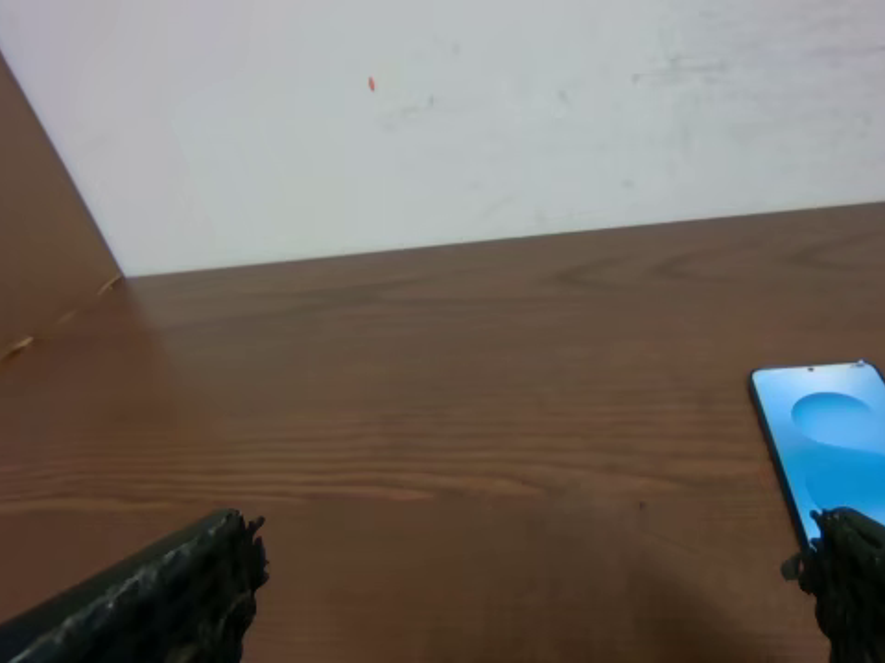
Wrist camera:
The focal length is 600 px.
Left/right offset of the phone with respect to the end effector?
A. left: 16.6 centimetres
B. right: 16.6 centimetres
Answer:
B
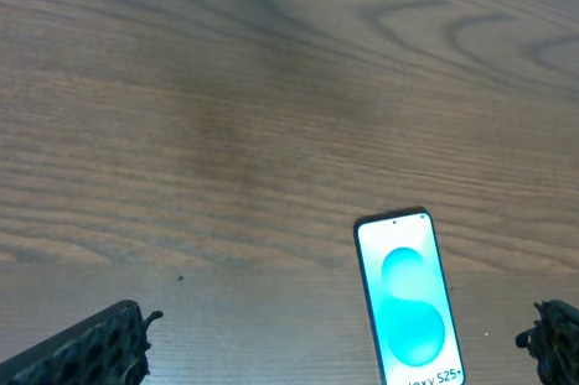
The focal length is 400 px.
Left/right offset of the phone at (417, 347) with respect to the end effector?
A. left: 6.9 centimetres
B. right: 6.9 centimetres
Answer:
B
